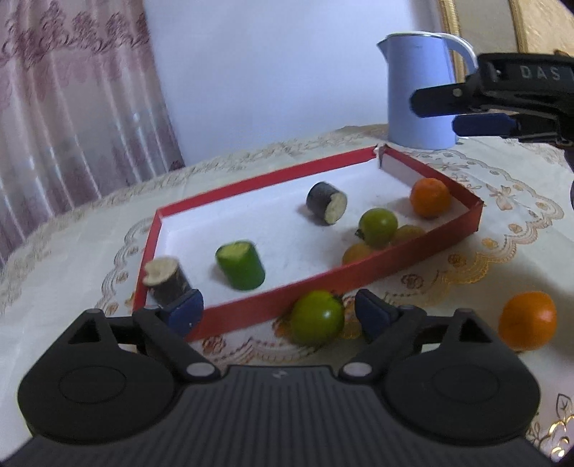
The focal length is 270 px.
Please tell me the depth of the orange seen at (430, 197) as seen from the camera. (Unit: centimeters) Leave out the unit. 23.6
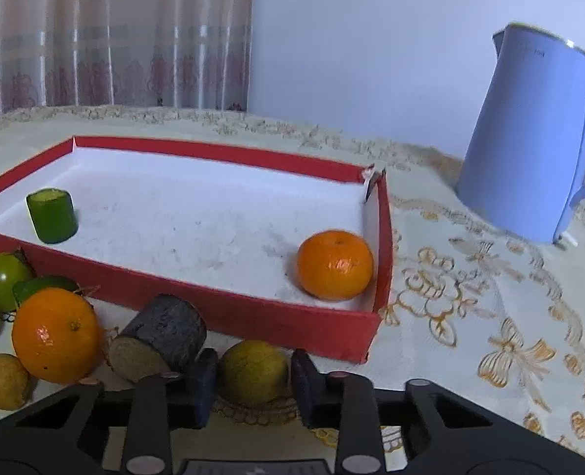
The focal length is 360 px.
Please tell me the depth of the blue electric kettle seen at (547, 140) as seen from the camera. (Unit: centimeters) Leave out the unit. 30.7
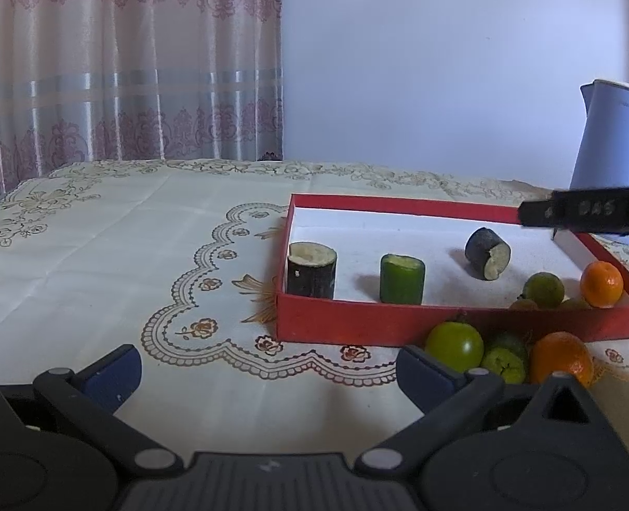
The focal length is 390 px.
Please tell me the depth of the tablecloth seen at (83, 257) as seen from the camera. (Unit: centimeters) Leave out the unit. 30.8
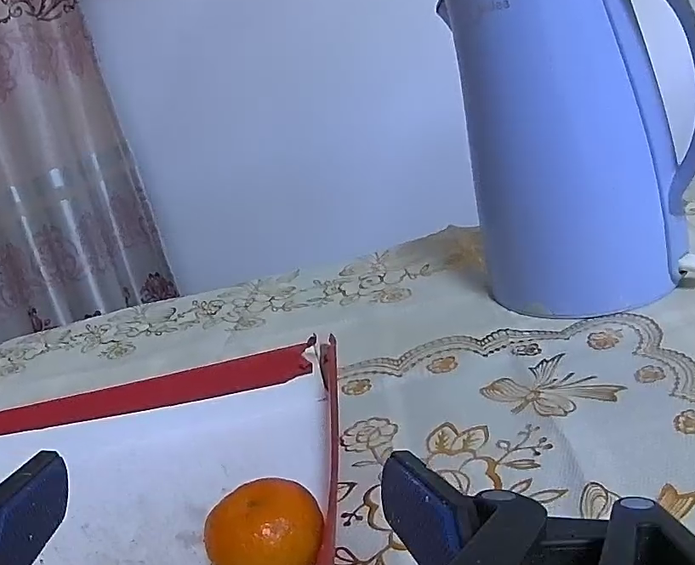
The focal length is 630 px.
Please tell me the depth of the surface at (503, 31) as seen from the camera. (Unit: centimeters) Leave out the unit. 36.3
